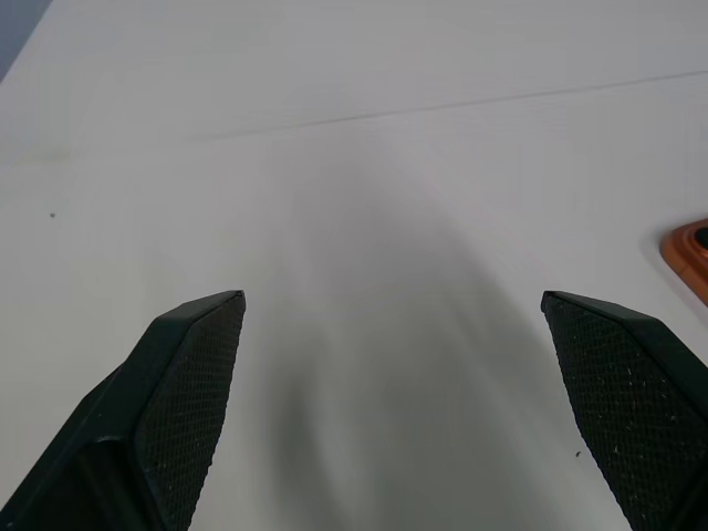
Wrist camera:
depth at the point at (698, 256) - 171 millimetres
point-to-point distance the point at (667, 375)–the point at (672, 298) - 140 millimetres
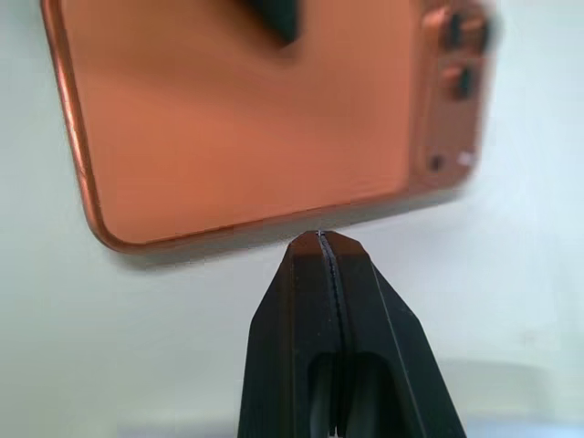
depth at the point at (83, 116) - 98 millimetres
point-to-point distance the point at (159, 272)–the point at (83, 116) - 52 millimetres
